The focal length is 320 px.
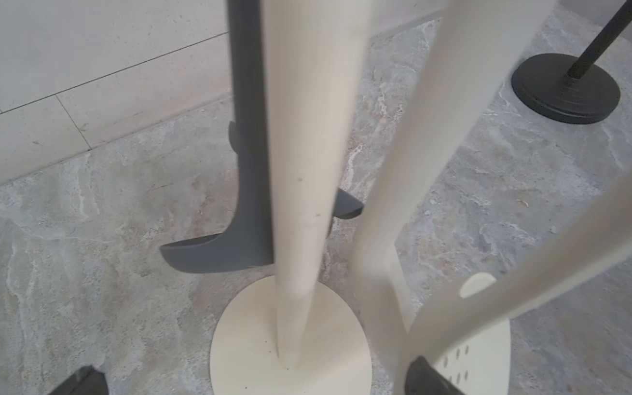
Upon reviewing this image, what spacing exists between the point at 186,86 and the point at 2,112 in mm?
212

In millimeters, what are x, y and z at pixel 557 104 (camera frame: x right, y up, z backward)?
(284, 106, -452)

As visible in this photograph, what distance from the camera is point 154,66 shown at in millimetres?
375

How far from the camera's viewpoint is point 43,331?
0.264 m

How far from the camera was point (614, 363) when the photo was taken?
1.043 feet

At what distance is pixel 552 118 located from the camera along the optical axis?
45.7 cm

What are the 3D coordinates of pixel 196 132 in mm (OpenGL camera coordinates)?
(-157, 79, -397)

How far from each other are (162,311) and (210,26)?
317mm

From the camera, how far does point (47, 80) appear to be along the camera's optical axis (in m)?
0.314

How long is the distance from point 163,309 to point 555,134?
1.582ft

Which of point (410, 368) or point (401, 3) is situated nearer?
point (410, 368)

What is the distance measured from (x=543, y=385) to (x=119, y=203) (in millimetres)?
427

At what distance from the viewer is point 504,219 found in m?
0.377

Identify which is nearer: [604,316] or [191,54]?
[604,316]

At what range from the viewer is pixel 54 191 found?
13.23 inches

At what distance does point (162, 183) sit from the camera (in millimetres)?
356

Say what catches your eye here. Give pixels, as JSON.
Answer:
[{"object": "dark grey utensil", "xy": [243, 92]}]

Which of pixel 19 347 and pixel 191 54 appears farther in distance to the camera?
pixel 191 54
